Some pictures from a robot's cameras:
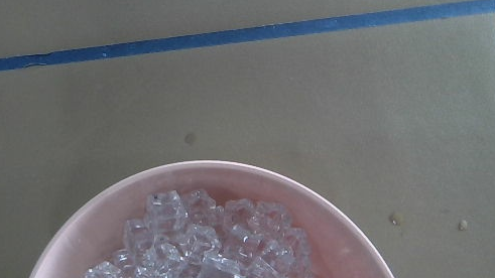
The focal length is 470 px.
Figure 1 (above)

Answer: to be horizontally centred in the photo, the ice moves right.
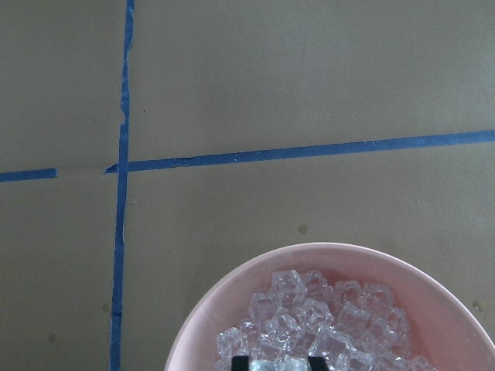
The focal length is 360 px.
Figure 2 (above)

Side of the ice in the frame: right.
